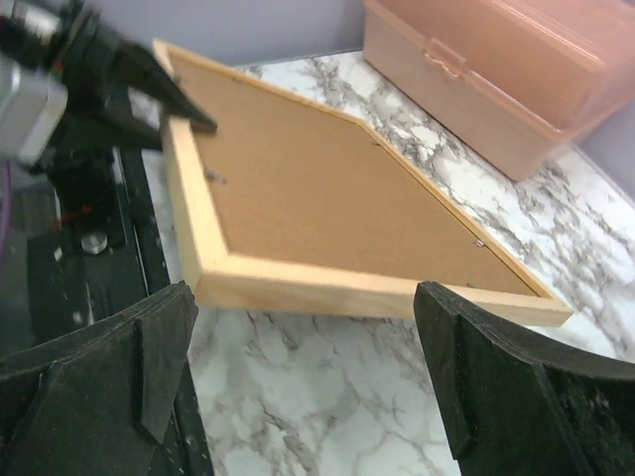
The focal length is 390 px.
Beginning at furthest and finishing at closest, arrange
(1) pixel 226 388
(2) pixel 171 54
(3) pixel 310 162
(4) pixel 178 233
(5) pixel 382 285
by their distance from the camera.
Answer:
1. (2) pixel 171 54
2. (1) pixel 226 388
3. (3) pixel 310 162
4. (5) pixel 382 285
5. (4) pixel 178 233

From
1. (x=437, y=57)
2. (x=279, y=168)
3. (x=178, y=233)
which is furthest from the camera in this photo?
(x=437, y=57)

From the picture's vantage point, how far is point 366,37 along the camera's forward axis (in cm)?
73.1

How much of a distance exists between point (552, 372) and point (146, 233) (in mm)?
525

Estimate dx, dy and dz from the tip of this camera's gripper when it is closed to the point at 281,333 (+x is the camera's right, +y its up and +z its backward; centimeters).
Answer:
(-3.9, -8.9, -30.4)

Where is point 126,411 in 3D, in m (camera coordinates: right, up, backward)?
(-0.048, -0.042, -0.096)

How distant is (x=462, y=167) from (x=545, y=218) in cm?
14.7

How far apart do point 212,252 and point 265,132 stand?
0.782 feet

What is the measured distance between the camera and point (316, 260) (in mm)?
236

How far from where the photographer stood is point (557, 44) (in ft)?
1.578

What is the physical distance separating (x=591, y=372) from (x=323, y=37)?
868mm

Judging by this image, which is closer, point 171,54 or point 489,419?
point 489,419

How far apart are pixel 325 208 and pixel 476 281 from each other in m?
0.136

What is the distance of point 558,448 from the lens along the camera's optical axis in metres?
0.064

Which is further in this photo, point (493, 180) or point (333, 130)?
point (493, 180)

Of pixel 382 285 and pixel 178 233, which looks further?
pixel 382 285

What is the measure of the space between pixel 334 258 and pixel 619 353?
1.465 ft

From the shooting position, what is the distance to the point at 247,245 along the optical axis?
8.47 inches

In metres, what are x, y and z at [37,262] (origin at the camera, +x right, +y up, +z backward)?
(-0.346, -0.027, -0.471)

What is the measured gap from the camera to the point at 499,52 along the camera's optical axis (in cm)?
53.6

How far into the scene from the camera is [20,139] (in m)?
0.178

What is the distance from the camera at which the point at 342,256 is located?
10.06 inches

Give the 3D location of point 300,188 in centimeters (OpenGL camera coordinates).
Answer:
(-1.6, 4.1, -31.4)

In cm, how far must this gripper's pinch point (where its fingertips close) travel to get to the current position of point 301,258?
8.2

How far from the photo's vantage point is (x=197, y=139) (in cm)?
29.6

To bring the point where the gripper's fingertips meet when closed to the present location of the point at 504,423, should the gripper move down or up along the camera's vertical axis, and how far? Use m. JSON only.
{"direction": "down", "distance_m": 0.018}

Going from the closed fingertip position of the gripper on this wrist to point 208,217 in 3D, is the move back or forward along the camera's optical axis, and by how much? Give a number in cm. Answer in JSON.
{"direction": "forward", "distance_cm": 5.1}
